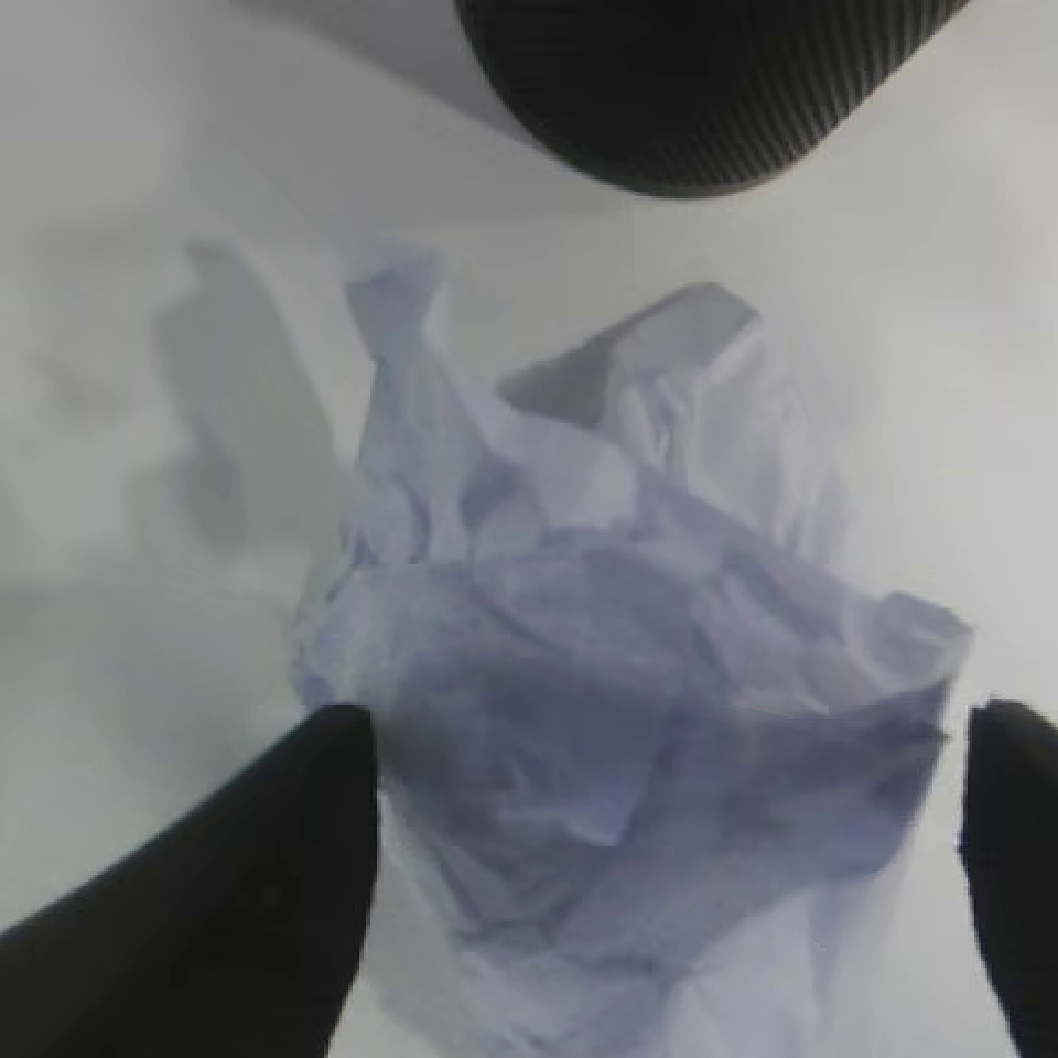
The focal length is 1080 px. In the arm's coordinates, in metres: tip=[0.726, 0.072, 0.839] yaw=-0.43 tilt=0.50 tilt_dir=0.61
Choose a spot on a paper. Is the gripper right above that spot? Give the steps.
Paper: at (660, 739)
Where the gripper would land: (673, 777)
Offset right in the image ≈ -0.005 m
Offset up in the image ≈ 0.006 m
Image right, in the arm's axes = (cos(yaw), sin(yaw)) = (cos(-0.43), sin(-0.43)) = (0.909, -0.417)
Image up, in the arm's axes = (-sin(yaw), cos(yaw)) = (0.417, 0.909)
Move = offset right · image right + offset up · image up = -0.005 · (0.909, -0.417) + 0.006 · (0.417, 0.909) = (-0.002, 0.008) m
New position = tip + move = (0.726, 0.072) + (-0.002, 0.008) = (0.724, 0.080) m
Length of the move = √((-0.002)² + 0.008²) = 0.008 m
Lined up (within 0.02 m)? 0.008 < 0.02, so yes
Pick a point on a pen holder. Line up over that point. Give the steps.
Pen holder: at (664, 98)
Where the gripper would land: (673, 777)
Offset right in the image ≈ 0.008 m
Offset up in the image ≈ 0.093 m
Image right, in the arm's axes = (cos(yaw), sin(yaw)) = (cos(-0.43), sin(-0.43)) = (0.909, -0.417)
Image up, in the arm's axes = (-sin(yaw), cos(yaw)) = (0.417, 0.909)
Move = offset right · image right + offset up · image up = 0.008 · (0.909, -0.417) + 0.093 · (0.417, 0.909) = (0.046, 0.081) m
New position = tip + move = (0.726, 0.072) + (0.046, 0.081) = (0.772, 0.153) m
Length of the move = √(0.046² + 0.081²) = 0.093 m
Already lined up (within 0.02 m)? 0.093 ≥ 0.02, so no
